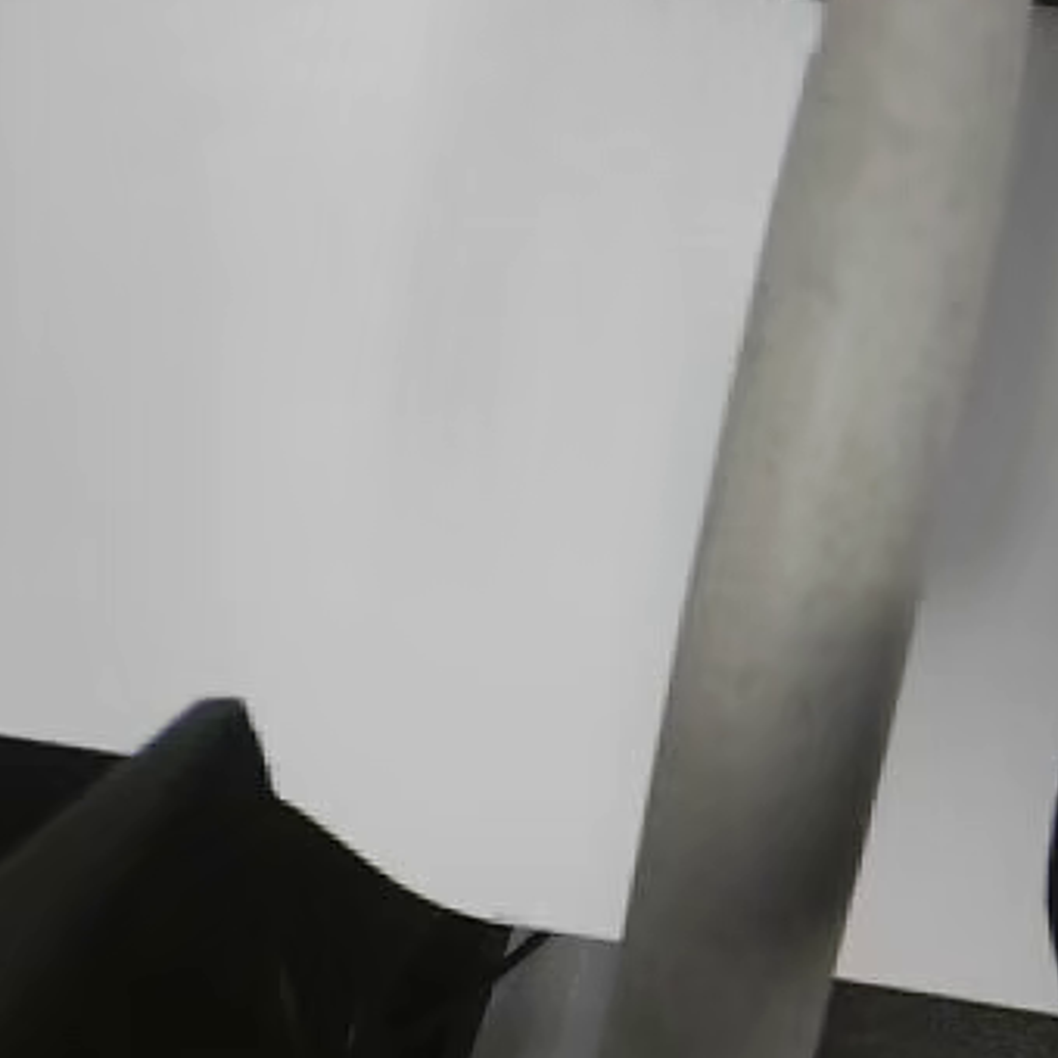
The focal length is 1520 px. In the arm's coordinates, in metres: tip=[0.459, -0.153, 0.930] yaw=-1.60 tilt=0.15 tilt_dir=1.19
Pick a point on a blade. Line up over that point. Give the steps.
Blade: at (819, 493)
Where the gripper would land: (671, 800)
Gap right in the picture ~ 0.010 m
Gap up in the picture ~ 0.026 m
Picture right, in the arm's axes = (cos(yaw), sin(yaw)) = (cos(-1.60), sin(-1.60)) = (-0.029, -1.000)
Picture up, in the arm's axes = (-sin(yaw), cos(yaw)) = (1.000, -0.029)
Move = gap right * picture right + gap up * picture up = 0.010 * (-0.029, -1.000) + 0.026 * (1.000, -0.029) = (0.026, -0.011) m
New position = tip + move = (0.459, -0.153) + (0.026, -0.011) = (0.485, -0.164) m
Distance to move = sqrt(0.026**2 + (-0.011)**2) = 0.028 m
Already lined up (within 0.02 m)? 0.028 >= 0.02, so no
